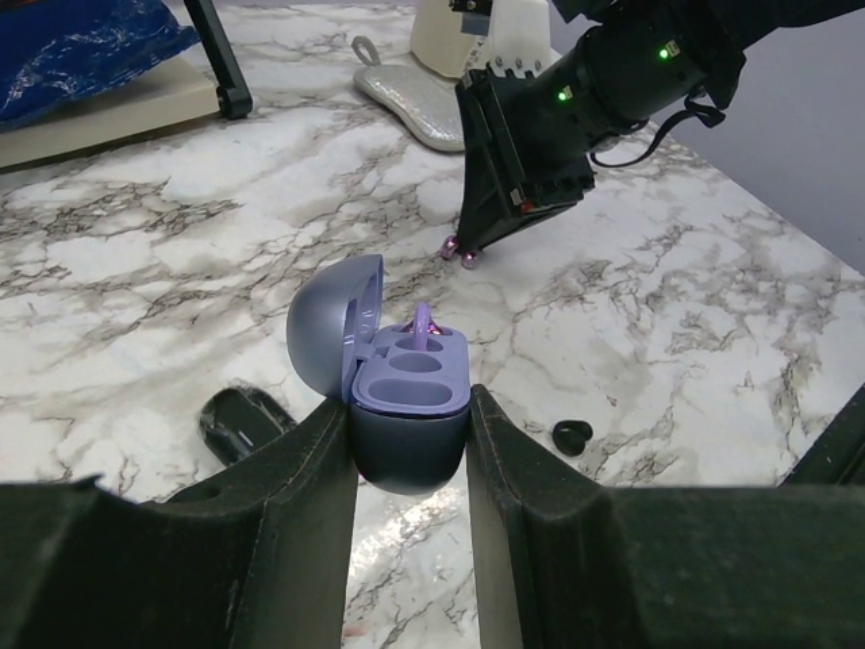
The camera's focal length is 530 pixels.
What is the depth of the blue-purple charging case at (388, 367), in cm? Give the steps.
Actual span ~ 5.5 cm
Edge pixels: (326, 268), (455, 472)
Span in the image = sqrt((455 - 326)**2 + (472 - 268)**2) = 241 px
Distance from the camera = focal length * actual span / span in the image = 530 * 5.5 / 241 = 12.1 cm
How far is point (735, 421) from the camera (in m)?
0.381
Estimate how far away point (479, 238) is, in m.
0.388
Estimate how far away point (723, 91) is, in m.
0.259
